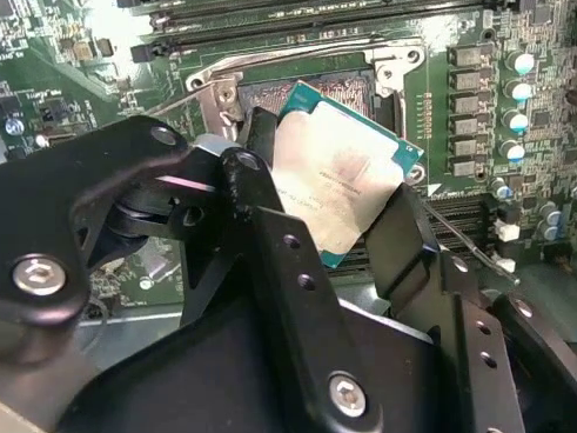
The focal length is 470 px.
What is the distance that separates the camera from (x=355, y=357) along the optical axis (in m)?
0.070

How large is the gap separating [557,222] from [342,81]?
5.31 inches

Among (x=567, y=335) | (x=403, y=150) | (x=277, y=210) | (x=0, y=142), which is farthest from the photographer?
(x=0, y=142)

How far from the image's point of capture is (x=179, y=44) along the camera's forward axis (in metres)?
0.193

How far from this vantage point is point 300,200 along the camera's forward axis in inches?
5.79

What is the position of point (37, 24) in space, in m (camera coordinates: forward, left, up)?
(0.192, 0.106, 0.081)

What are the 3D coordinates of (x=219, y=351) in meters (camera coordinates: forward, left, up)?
(0.069, 0.010, -0.019)

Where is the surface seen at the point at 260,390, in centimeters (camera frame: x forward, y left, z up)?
(6.6, 0.4, -2.4)

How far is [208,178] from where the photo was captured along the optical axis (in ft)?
0.359

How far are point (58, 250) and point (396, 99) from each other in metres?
0.169

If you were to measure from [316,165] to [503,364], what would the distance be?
7.6 cm

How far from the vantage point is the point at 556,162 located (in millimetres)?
222

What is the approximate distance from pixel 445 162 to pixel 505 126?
0.102 ft

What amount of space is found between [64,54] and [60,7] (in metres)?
0.019

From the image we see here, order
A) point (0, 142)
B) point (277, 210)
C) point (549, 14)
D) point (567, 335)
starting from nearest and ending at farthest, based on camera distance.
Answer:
point (277, 210)
point (549, 14)
point (567, 335)
point (0, 142)

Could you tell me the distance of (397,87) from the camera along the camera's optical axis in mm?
199

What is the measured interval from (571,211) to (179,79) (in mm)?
205

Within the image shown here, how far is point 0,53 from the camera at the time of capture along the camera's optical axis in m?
0.198

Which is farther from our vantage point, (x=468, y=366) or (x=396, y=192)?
(x=396, y=192)

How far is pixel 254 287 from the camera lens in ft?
0.267

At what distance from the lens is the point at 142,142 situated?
9.8cm

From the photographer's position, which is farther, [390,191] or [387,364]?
[390,191]

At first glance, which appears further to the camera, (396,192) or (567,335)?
(567,335)
